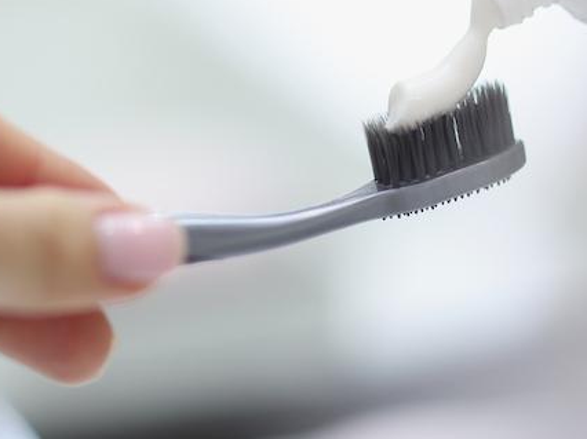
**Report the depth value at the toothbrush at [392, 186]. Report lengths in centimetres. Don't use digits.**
Thirty-four centimetres.

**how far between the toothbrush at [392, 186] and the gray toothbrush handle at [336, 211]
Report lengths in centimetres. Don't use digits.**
Two centimetres.

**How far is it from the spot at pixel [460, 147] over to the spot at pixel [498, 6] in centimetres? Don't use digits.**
Three centimetres.

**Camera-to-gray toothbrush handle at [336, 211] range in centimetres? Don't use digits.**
Thirty-two centimetres.

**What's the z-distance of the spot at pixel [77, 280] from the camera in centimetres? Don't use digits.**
Twenty-six centimetres.

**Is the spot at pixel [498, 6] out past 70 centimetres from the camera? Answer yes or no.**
No.

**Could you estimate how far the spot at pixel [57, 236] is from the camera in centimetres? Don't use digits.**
Twenty-six centimetres.

